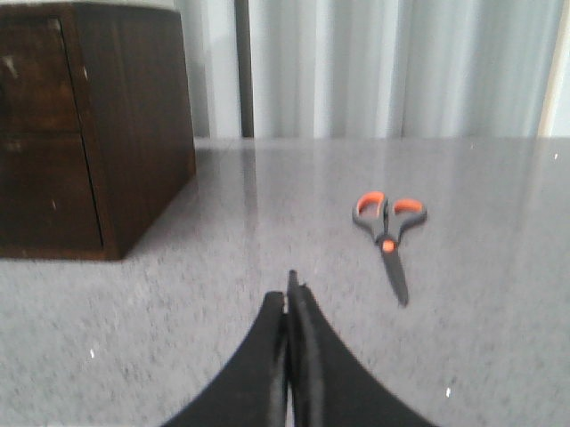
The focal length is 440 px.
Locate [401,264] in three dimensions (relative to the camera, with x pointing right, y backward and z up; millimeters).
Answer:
(103, -380, -53)

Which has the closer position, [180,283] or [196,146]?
[180,283]

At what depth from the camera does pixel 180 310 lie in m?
0.330

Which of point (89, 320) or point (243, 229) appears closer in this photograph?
point (89, 320)

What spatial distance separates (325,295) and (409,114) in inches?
21.12

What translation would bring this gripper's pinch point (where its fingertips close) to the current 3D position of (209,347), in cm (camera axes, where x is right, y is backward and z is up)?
(-5.1, -17.5, -6.4)

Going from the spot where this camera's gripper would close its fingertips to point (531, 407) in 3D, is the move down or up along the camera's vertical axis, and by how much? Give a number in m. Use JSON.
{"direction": "down", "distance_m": 0.081}

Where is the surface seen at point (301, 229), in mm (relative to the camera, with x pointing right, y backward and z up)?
(20, -452, -28)

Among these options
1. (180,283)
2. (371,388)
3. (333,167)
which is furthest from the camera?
(333,167)

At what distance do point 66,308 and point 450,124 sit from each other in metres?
0.684

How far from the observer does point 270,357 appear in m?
0.080

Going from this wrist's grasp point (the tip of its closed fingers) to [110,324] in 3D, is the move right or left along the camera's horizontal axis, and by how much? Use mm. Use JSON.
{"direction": "left", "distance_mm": 125}

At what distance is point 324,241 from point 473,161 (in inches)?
13.88

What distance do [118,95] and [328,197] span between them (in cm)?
26.6

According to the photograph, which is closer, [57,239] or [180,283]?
[180,283]

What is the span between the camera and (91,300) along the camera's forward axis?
0.343 m

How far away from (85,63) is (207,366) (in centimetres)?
23.4

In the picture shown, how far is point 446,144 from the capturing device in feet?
2.479

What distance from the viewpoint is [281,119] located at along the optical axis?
79.6 cm

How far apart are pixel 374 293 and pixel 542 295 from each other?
0.128 metres

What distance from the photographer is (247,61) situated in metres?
0.759

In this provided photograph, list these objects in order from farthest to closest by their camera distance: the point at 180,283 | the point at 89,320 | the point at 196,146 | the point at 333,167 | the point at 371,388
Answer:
the point at 196,146 > the point at 333,167 > the point at 180,283 > the point at 89,320 > the point at 371,388

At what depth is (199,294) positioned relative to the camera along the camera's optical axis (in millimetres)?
347

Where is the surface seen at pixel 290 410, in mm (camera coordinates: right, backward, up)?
(4, -212, -100)

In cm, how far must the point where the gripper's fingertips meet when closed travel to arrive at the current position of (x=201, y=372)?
17.9

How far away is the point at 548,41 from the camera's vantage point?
28.17 inches

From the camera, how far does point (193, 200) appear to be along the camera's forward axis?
527 millimetres
